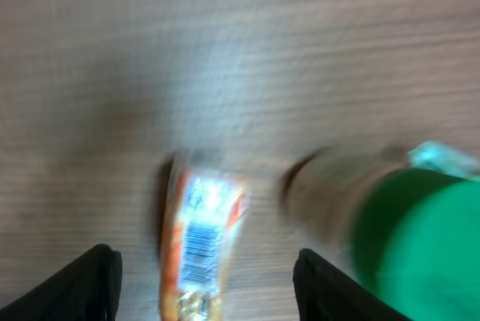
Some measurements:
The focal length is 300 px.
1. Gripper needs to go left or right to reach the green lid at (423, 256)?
From what I can see, right.
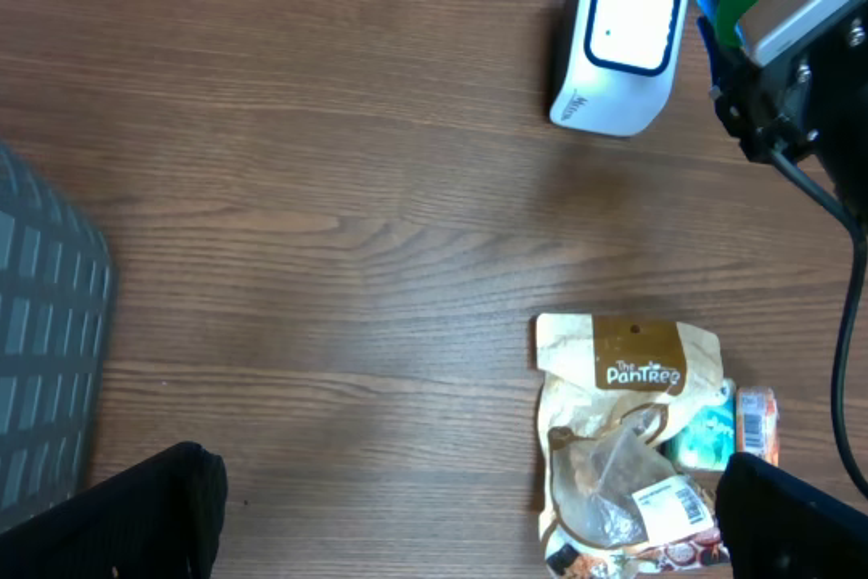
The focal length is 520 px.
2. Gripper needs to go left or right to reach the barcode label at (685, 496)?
From what I can see, right.
